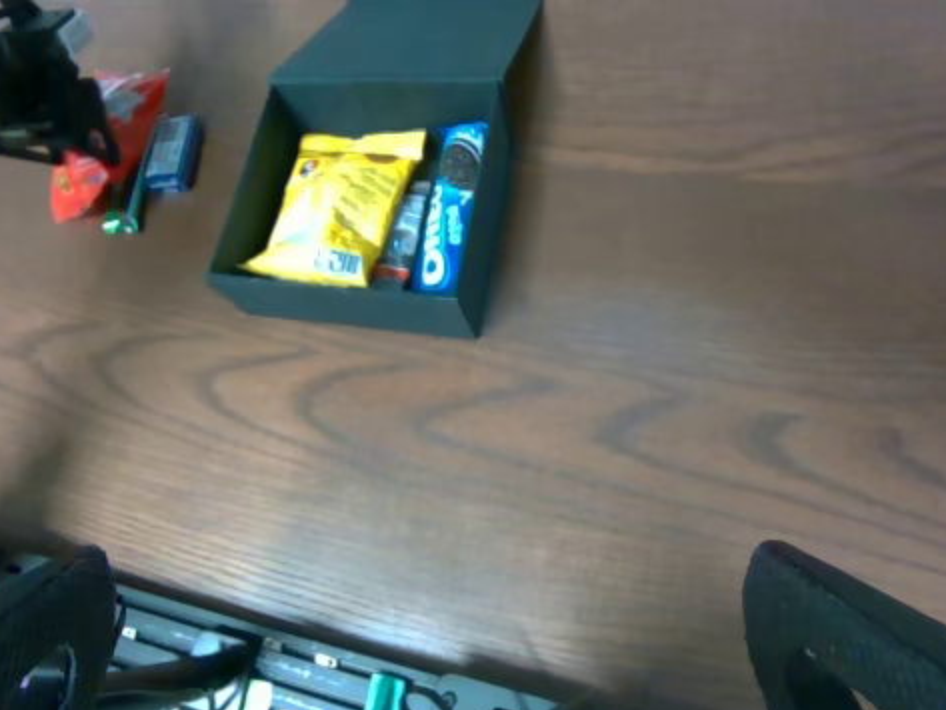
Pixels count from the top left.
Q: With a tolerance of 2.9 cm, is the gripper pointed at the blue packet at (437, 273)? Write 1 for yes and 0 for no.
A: 0
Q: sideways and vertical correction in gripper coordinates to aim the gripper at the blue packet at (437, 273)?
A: 1.0 cm right and 7.0 cm down
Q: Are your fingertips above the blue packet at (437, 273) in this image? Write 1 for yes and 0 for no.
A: 0
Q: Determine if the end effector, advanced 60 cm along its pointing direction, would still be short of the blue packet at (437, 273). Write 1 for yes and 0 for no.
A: 0
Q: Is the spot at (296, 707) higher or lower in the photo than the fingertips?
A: lower
